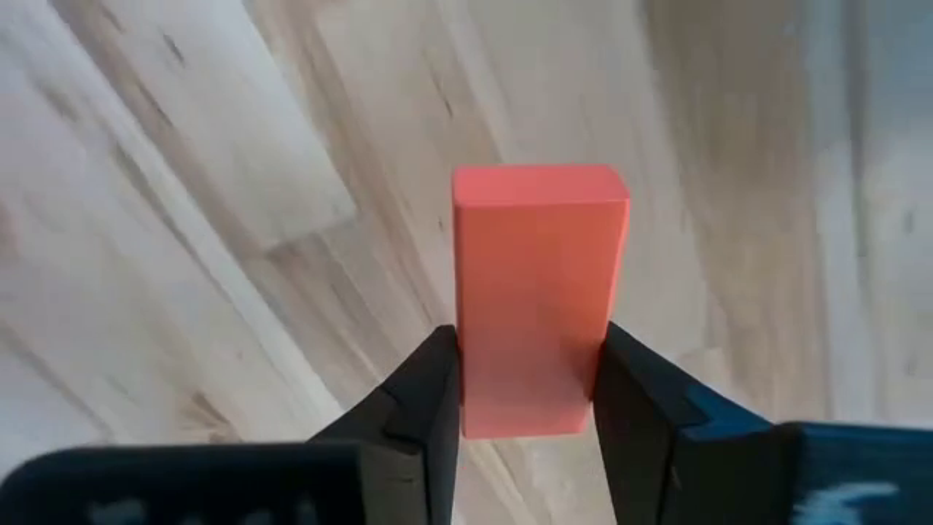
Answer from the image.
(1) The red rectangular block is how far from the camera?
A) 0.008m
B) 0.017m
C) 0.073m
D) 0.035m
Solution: C)
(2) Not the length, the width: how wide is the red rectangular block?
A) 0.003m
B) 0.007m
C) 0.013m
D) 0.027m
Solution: D)
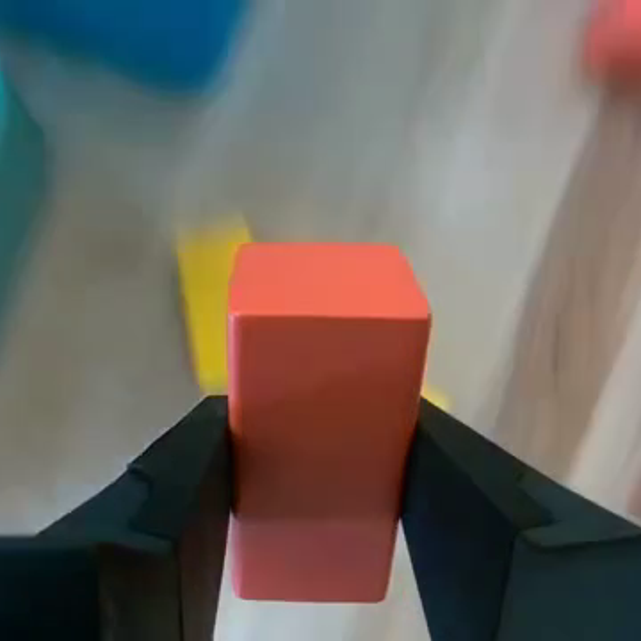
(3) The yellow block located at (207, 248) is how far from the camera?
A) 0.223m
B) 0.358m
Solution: A)
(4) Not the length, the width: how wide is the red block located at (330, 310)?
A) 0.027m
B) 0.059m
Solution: A)
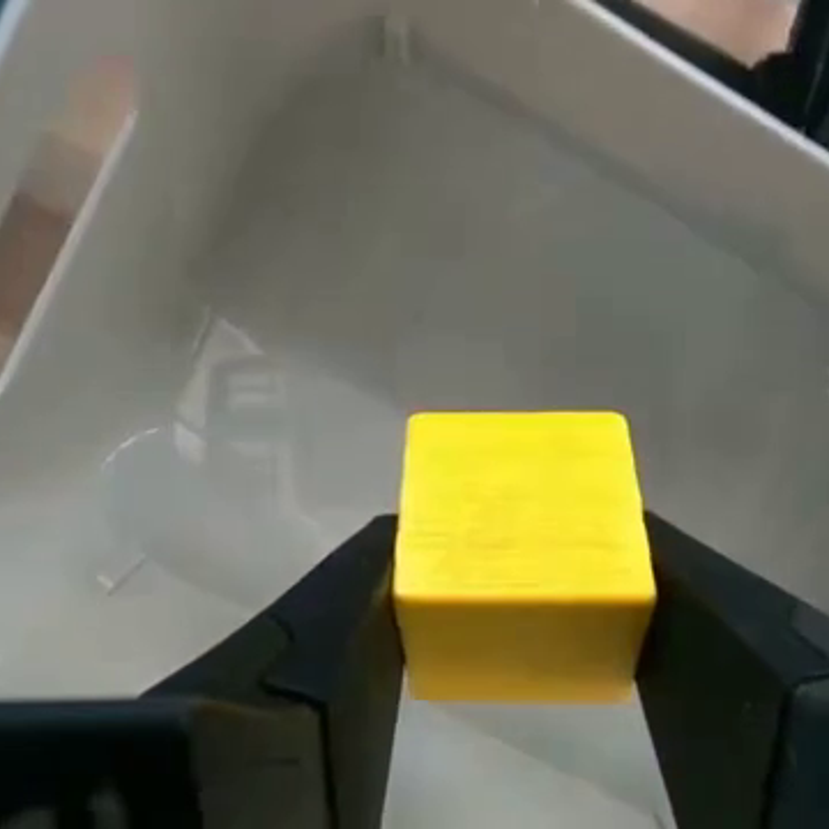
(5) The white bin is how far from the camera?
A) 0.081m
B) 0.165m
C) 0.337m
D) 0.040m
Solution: B)
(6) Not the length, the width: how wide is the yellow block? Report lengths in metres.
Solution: 0.029m
